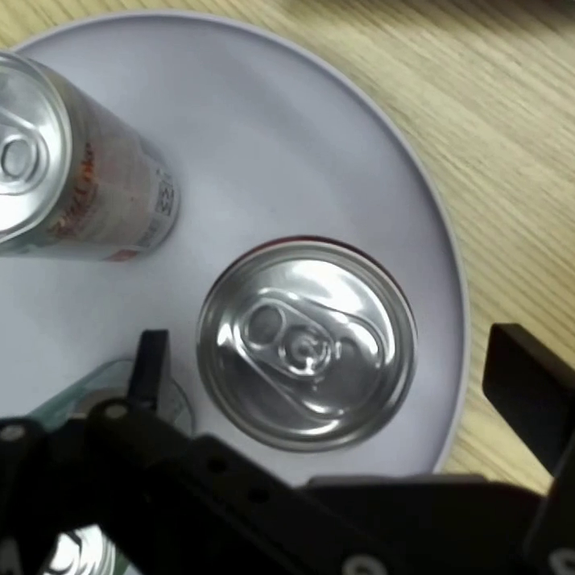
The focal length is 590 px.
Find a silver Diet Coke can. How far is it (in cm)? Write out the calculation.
Position in the image: (31, 178)
Opposite edges: (2, 255), (69, 82)
Apparent size = √((69 - 2)² + (255 - 82)²) = 186 px
Physical size ≈ 4.9 cm
Depth = focal length × physical size / apparent size = 590 × 4.9 / 186 = 15.5 cm
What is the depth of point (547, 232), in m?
0.232
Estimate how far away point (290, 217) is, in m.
0.247
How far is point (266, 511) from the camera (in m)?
0.083
